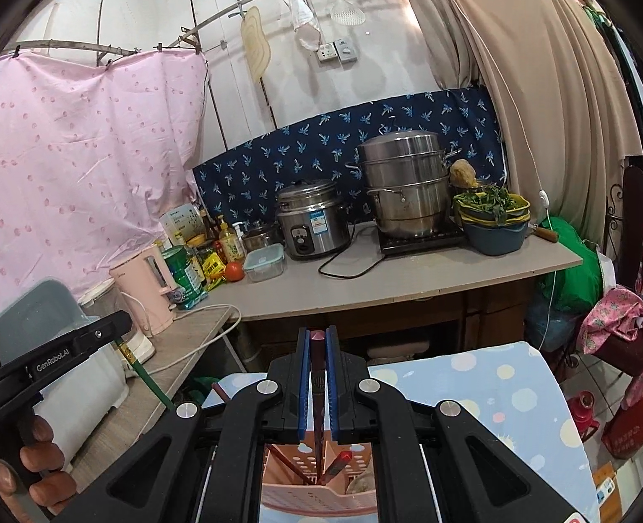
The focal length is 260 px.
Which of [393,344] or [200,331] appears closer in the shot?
[200,331]

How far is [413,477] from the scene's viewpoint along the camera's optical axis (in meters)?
0.039

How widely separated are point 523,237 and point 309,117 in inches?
39.47

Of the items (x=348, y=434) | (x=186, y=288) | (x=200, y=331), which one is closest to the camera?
(x=348, y=434)

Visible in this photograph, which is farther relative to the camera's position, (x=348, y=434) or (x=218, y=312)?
(x=218, y=312)

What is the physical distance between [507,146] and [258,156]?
107.0 cm

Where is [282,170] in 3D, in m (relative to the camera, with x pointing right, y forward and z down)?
(-0.172, 1.098, -0.405)

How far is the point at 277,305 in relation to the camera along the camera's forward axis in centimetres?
70.2

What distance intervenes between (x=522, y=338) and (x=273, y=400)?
1132 millimetres

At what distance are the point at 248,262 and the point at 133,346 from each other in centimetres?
49.1

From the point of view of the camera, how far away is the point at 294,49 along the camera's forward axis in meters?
0.938

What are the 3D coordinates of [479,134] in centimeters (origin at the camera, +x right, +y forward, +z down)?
(63.1, 81.2, -51.5)

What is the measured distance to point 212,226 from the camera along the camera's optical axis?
43.66 inches

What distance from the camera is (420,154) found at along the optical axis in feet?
2.153

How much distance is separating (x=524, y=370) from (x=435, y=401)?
0.569 ft

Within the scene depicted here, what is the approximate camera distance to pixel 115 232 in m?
0.689

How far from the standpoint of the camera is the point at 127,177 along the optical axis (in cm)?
76.8

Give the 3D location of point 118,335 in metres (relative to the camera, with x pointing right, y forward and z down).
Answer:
(-0.155, 0.148, 0.054)

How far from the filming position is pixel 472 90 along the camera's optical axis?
2.584ft

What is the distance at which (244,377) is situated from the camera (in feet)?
1.702

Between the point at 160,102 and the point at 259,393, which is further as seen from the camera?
the point at 160,102

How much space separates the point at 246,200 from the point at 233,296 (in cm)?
56.6

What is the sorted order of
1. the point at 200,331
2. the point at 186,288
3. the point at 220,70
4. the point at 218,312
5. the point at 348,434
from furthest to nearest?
the point at 220,70 → the point at 186,288 → the point at 218,312 → the point at 200,331 → the point at 348,434
